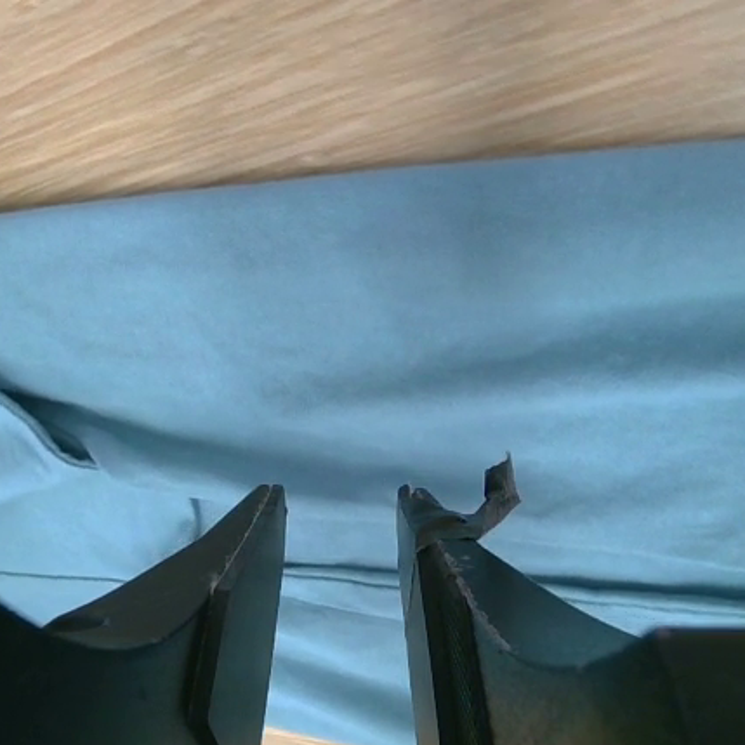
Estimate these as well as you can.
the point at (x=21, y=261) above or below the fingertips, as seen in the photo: above
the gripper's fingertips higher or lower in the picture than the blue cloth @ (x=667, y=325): lower
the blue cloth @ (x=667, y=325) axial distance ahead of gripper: 4.9 centimeters
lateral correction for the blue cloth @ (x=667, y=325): right by 8.4 centimeters
